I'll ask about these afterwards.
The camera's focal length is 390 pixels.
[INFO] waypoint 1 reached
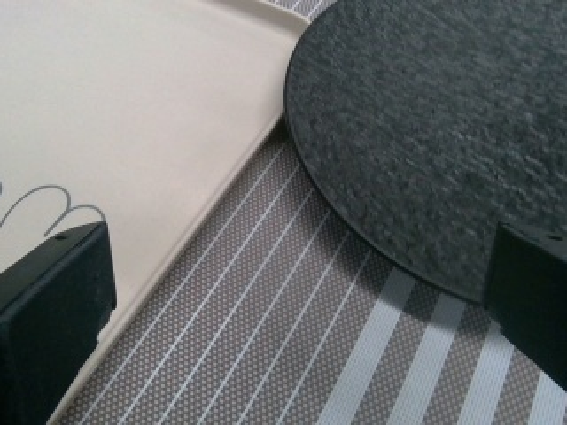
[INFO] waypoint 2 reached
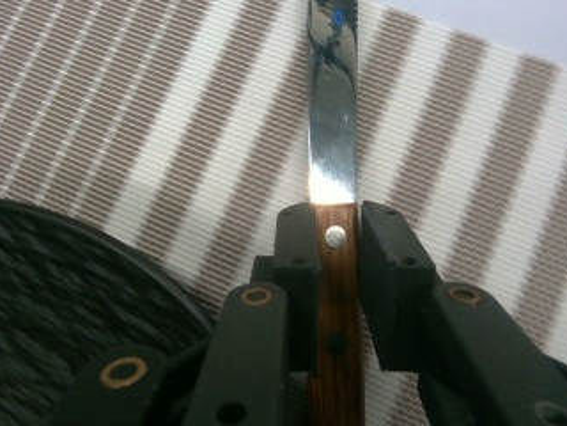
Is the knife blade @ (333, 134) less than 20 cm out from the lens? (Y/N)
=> Y
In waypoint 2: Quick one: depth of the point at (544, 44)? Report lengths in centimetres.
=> about 11.8 cm
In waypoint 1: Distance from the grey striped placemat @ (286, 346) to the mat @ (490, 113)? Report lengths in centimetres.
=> about 16.1 cm
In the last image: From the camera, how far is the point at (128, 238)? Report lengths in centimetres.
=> about 12.4 cm
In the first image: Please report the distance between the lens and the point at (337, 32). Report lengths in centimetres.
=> about 21.6 cm
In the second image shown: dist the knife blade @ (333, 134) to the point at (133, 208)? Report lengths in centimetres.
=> about 7.0 cm
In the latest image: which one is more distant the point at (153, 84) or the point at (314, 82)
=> the point at (153, 84)
